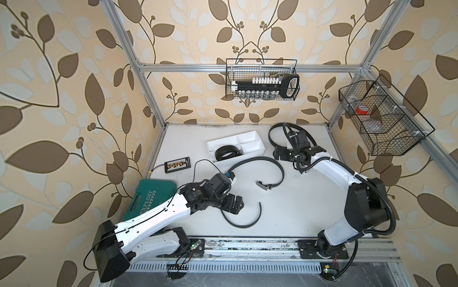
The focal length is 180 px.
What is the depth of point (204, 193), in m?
0.542
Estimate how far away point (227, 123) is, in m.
1.256
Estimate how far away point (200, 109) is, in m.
1.166
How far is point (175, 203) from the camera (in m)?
0.498
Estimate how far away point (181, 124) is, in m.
1.237
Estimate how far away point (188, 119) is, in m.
1.237
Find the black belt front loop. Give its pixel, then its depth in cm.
(221, 153), 95.2 cm
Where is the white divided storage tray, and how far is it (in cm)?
(249, 143), 104.5 cm
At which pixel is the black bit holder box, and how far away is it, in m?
(178, 164), 1.003 m
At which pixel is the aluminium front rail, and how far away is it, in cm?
(200, 250), 74.5 cm
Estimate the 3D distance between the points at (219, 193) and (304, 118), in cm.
90.5
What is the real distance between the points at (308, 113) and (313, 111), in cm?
3.4
